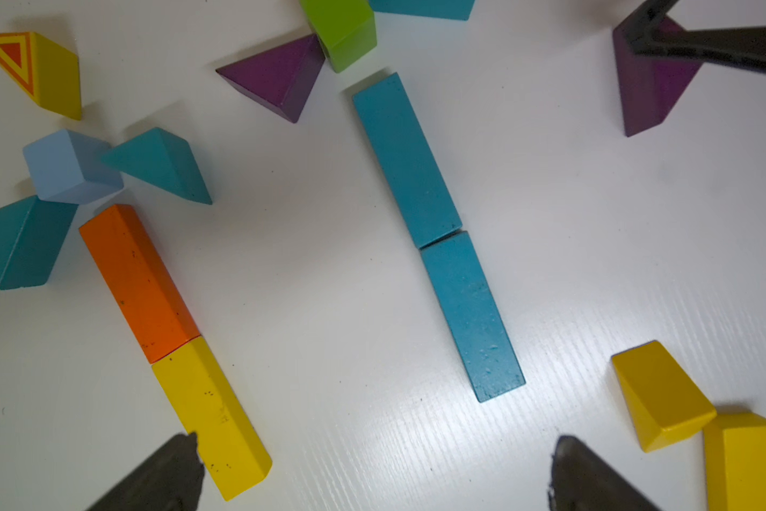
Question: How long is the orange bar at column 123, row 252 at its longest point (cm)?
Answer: ~8.9 cm

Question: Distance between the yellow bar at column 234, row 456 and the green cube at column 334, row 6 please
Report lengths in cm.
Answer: ~24.5 cm

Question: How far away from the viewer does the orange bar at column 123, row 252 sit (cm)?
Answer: ~21.6 cm

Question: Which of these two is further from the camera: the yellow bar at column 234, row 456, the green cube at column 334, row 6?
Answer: the yellow bar

